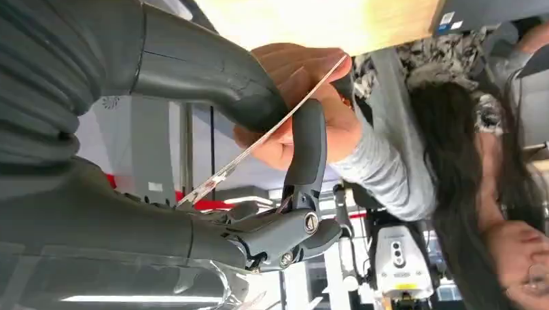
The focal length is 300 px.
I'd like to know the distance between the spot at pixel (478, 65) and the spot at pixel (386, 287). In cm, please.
My estimate is 129.6 centimetres.

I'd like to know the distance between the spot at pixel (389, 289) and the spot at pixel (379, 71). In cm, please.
My estimate is 132.2 centimetres.

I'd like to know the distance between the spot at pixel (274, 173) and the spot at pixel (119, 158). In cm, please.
My estimate is 374.8 centimetres.

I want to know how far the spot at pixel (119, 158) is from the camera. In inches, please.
Estimated at 40.0 inches.

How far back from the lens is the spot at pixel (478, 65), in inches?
About 26.5 inches.

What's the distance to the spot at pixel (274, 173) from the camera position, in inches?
185.6 inches from the camera.

